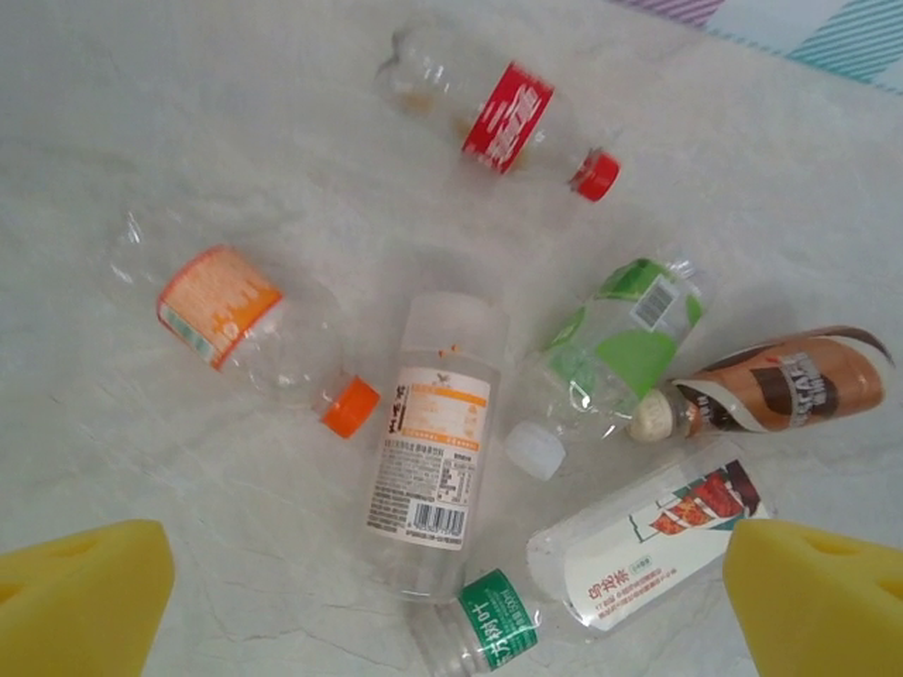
Suppose the square bottle located at (649, 543) is centered in the frame; which way should the camera turn to center the red-label bottle located at (501, 120) instead, right or left?
=> left
To grab the square bottle located at (649, 543) from the side while staying clear of the white-label bottle located at (438, 444), approach from its left or right side, camera's view?
=> right
Dragging the green-label bottle located at (621, 339) to the right in the image: away from the centre or toward the centre?
=> away from the centre
Along the image's horizontal, which way should someone push the orange-label bottle located at (226, 318) to move it toward the red-label bottle located at (501, 120), right or left?
=> right
A horizontal scan of the image sees the green-label bottle located at (621, 339) before the brown bottle located at (783, 381). At which edge, right or left, does the scan finish?
=> right
